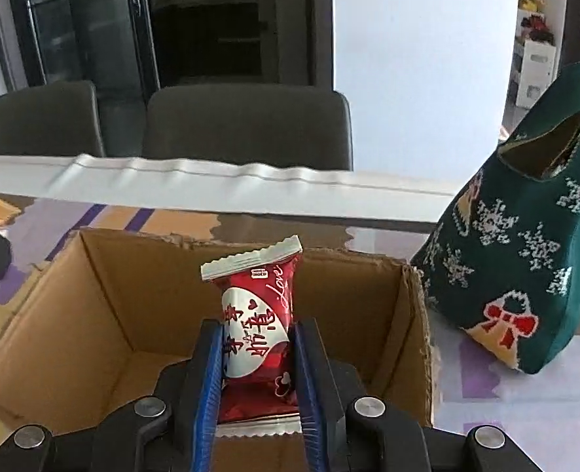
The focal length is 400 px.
<question>Can you tell if the spot at pixel 435,337 is closer to the camera than the spot at pixel 2,356?
[A] Yes
[B] No</question>
<answer>[B] No</answer>
<question>Taking depth into account, what's the distance between the spot at pixel 9,158 and the spot at pixel 2,356?
[A] 275.8 centimeters
[B] 144.1 centimeters
[C] 75.3 centimeters</question>
<answer>[C] 75.3 centimeters</answer>
<question>Depth ordering question: the spot at pixel 574,377 in front of the spot at pixel 9,158 relative to the camera?
[A] No
[B] Yes</question>
<answer>[B] Yes</answer>
<question>Which one is more in the foreground, the spot at pixel 25,29 or the spot at pixel 171,172?
[A] the spot at pixel 25,29
[B] the spot at pixel 171,172</question>
<answer>[B] the spot at pixel 171,172</answer>
<question>Please compute the straight-line distance between the spot at pixel 25,29 and the spot at pixel 435,337.
[A] 201.7 centimeters
[B] 335.8 centimeters</question>
<answer>[A] 201.7 centimeters</answer>
